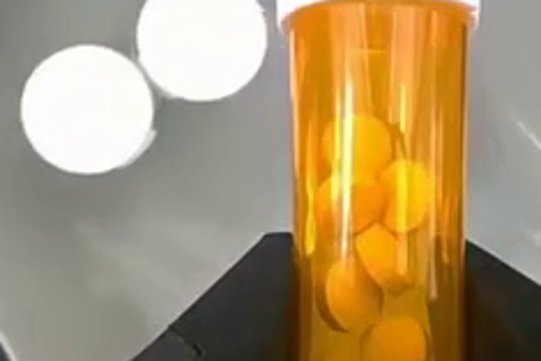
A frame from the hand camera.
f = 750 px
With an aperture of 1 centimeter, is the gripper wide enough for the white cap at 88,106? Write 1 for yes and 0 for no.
0
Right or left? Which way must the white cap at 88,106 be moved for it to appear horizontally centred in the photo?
Right.
